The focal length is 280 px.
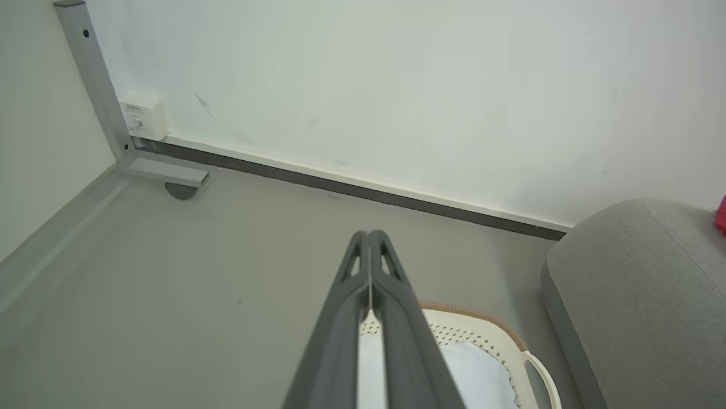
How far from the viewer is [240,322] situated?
498 millimetres

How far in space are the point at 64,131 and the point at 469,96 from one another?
773 mm

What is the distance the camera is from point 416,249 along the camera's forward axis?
0.72 metres

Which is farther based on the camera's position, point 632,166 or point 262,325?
point 632,166

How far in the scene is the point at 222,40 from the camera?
0.55m

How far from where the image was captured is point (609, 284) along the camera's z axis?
0.47 m

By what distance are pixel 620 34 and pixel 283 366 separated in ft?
2.86

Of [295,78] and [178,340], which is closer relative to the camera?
[178,340]

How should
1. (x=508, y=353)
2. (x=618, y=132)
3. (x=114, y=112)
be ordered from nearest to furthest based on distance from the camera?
(x=508, y=353)
(x=114, y=112)
(x=618, y=132)

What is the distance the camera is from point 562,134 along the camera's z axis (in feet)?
2.11

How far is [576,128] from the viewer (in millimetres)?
630

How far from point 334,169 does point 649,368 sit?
0.72 meters

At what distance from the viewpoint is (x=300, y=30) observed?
534 millimetres

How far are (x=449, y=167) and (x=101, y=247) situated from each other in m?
0.80

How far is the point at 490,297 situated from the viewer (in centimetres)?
66.4

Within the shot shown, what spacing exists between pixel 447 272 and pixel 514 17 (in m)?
0.55

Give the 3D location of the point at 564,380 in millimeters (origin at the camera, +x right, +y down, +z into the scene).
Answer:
(411, 336, 550)

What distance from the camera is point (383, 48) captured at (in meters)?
0.55

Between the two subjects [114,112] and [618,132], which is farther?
[618,132]

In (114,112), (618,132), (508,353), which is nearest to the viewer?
(508,353)

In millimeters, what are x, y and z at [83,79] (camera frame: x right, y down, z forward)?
(-497, -245, 457)

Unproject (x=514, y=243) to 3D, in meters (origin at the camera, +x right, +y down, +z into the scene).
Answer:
(0.448, 0.079, 0.822)

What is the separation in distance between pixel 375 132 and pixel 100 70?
0.55 m
